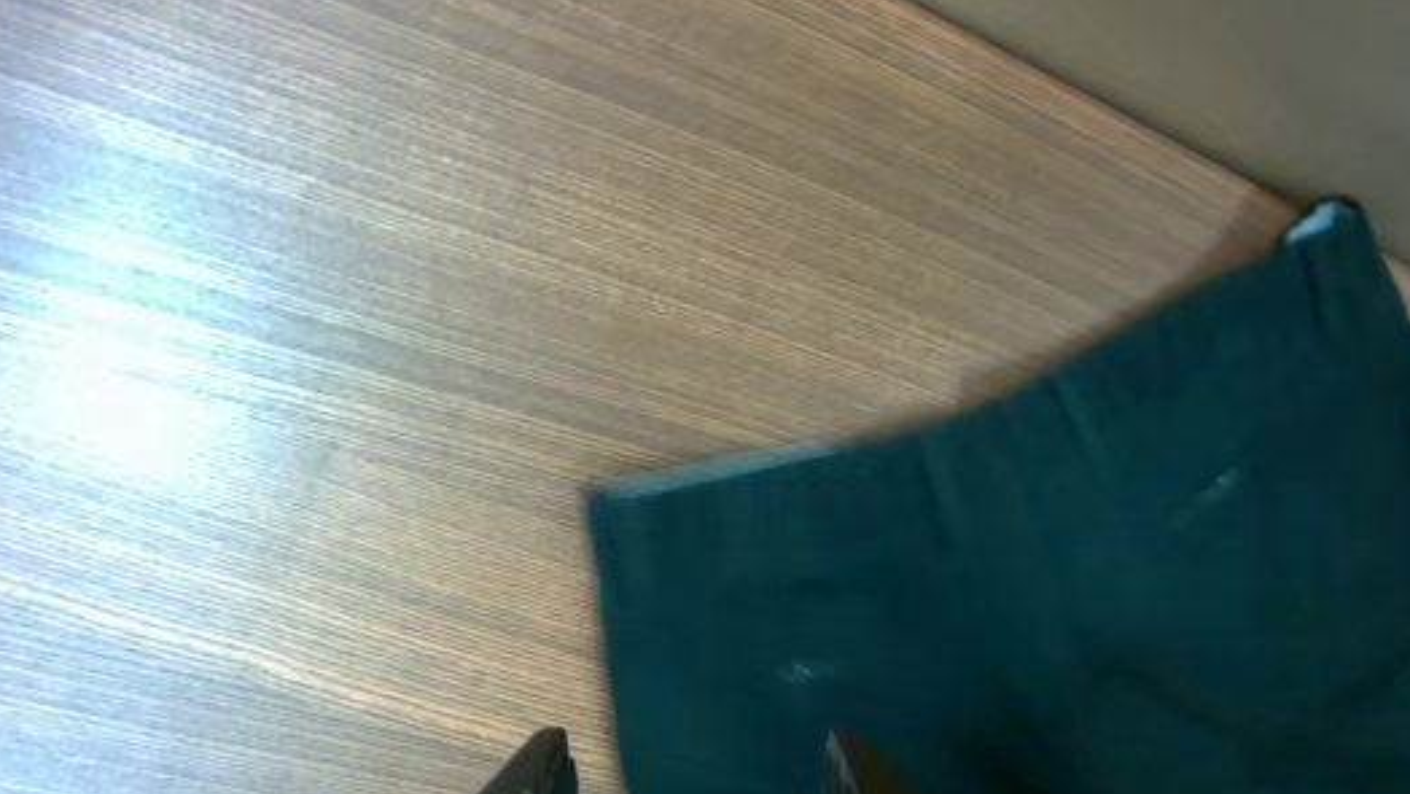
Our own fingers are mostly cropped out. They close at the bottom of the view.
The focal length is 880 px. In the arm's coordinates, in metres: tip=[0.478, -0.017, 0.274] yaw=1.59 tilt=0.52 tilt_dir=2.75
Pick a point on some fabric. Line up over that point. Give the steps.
Fabric: at (1169, 598)
Spot straight below the gripper: (553, 548)
Offset right in the picture: about 0.309 m
Offset up in the picture: about -0.027 m
Picture right, in the arm's axes = (cos(yaw), sin(yaw)) = (cos(1.59), sin(1.59)) = (-0.019, 1.000)
Picture up, in the arm's axes = (-sin(yaw), cos(yaw)) = (-1.000, -0.019)
Move = offset right * picture right + offset up * picture up = 0.309 * (-0.019, 1.000) + (-0.027) * (-1.000, -0.019) = (0.021, 0.310) m
Target = tip + move = (0.478, -0.017) + (0.021, 0.310) = (0.499, 0.293) m
Length of the move = sqrt(0.021^2 + 0.310^2) = 0.311 m
Lined up already (within 0.02 m)? 0.311 >= 0.02, so no
